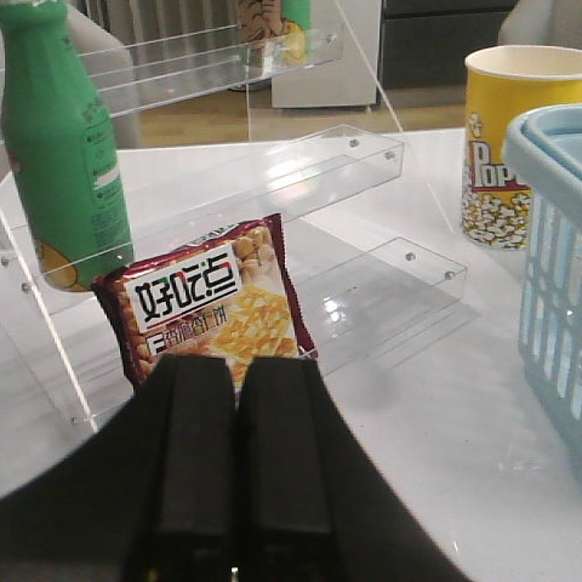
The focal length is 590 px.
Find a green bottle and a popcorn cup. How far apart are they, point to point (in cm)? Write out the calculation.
Green bottle: at (57, 126), depth ≈ 34.6 cm
Popcorn cup: at (514, 79), depth ≈ 51.4 cm
Difference in the image plane ≈ 35.0 cm
Depth difference = 51.4 - 34.6 = 16.8 cm
Total distance = √(difference in the image plane² + depth difference²) = √(35.0² + 16.8²) = 38.8 cm
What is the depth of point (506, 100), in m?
0.529
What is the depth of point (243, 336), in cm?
41.4
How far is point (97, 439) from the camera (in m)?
0.085
